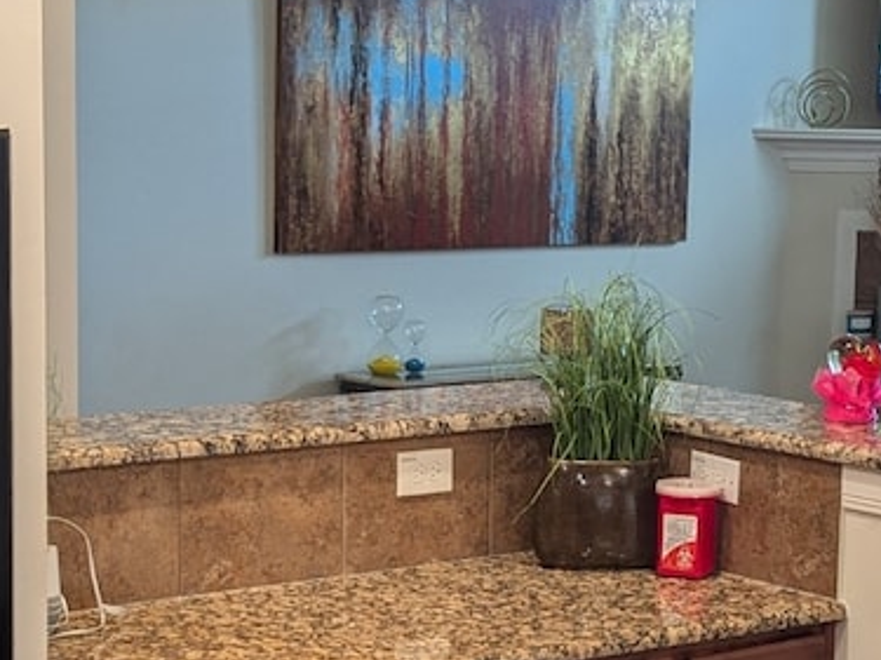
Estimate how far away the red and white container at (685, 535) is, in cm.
409.4
